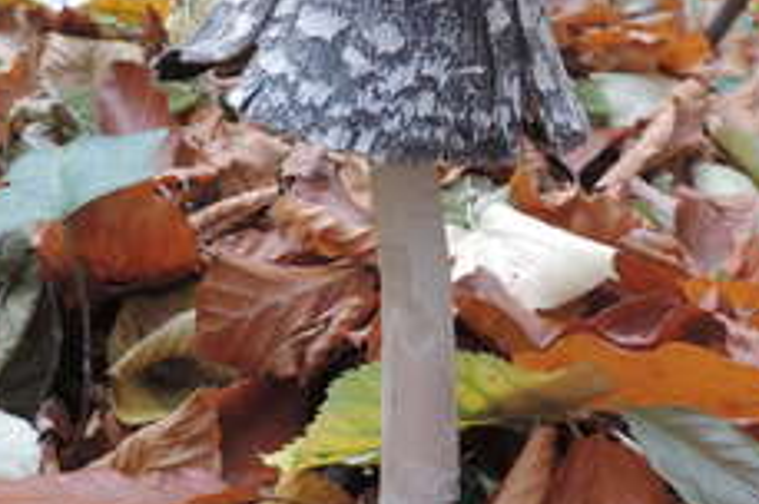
Input: Between the spot at pixel (296, 373) and the brown dry leaf @ (84, 495), which is nearer the lens?
Output: brown dry leaf @ (84, 495)
Input: Figure out whether the mushroom @ (399, 91) or the beech leaf @ (475, 406) is nearer the camera.
Output: mushroom
Input: distance from the white mushroom stem @ (412, 416) to the beech leaf @ (475, 406) in centimeters? Round it.
Output: 4
Input: How far does the camera sit from the orange leaf @ (681, 379) in centimeters? Round it.
Output: 32
Input: What depth does the camera see the white mushroom stem @ (412, 416) at in centimeters? Round it.
Output: 30
